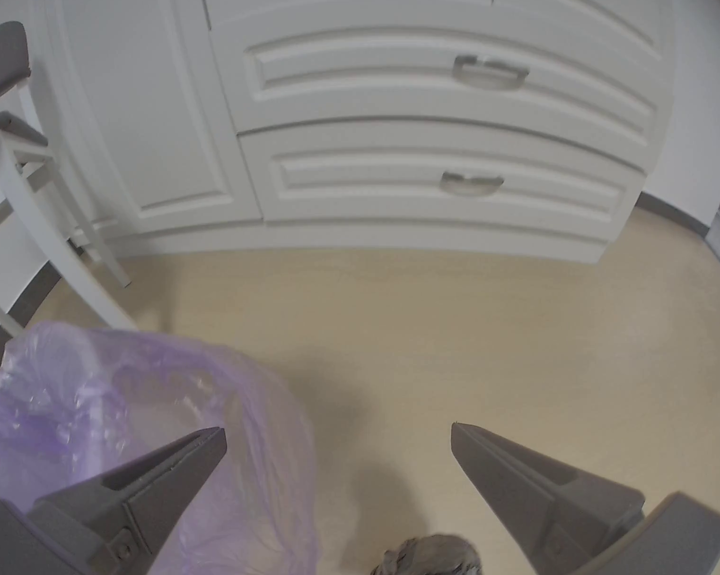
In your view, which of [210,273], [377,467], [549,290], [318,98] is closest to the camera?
[377,467]

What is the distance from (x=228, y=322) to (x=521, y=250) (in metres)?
0.62

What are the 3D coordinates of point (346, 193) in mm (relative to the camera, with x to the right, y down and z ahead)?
(-22, -172, 433)

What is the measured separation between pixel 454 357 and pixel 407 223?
267 millimetres

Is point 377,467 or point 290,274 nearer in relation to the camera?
point 377,467

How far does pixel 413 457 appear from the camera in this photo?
0.825 ft

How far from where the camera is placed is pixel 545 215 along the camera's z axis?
415 millimetres

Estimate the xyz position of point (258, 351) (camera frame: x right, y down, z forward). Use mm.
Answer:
(-160, 101, 358)

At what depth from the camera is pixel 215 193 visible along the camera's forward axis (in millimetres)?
434

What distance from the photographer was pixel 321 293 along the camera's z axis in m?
0.44

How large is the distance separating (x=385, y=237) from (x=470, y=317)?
0.23m

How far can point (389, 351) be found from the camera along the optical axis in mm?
357

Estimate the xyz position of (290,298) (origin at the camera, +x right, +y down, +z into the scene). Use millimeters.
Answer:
(-127, 19, 437)

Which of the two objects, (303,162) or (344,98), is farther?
(303,162)

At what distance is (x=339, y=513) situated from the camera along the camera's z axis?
0.678 feet

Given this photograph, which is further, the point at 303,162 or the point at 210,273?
the point at 210,273

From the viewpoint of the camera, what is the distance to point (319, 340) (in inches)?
14.67

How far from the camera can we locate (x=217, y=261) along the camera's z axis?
0.53 metres

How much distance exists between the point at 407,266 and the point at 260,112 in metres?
0.38

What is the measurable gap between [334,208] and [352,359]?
0.28 metres

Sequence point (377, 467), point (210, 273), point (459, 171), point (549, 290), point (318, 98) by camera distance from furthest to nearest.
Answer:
point (210, 273) > point (549, 290) > point (459, 171) > point (318, 98) > point (377, 467)

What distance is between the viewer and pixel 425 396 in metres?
0.30

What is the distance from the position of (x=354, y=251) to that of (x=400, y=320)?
19.8cm
